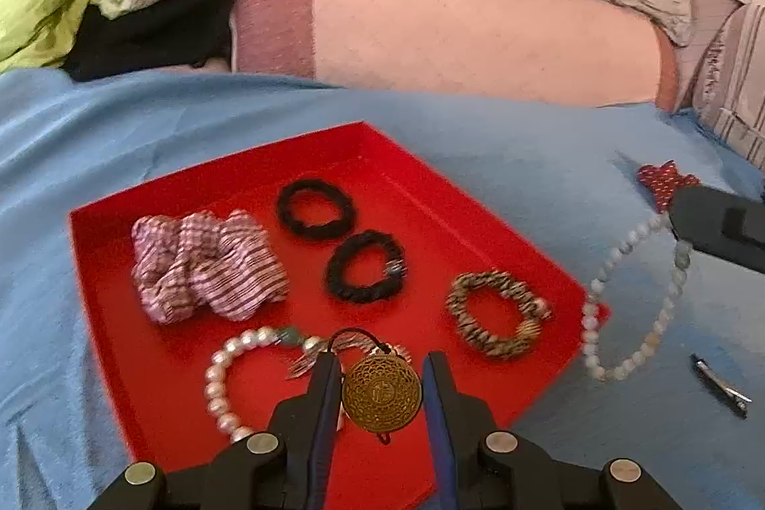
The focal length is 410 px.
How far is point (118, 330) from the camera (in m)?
0.187
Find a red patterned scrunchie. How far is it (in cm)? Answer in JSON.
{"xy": [198, 259], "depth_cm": 19.7}
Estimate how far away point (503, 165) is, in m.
0.371
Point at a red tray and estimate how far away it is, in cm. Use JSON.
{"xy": [150, 365], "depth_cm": 17.8}
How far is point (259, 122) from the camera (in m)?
0.368
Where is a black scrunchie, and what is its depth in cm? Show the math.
Position in the image: (391, 283)
Endpoints: (331, 258), (404, 276)
Span in pixels = sqrt((404 - 331)^2 + (276 - 258)^2) = 75 px
True span ≈ 4.5 cm
Depth = focal length * true span / span in pixels = 410 * 4.5 / 75 = 24.6 cm
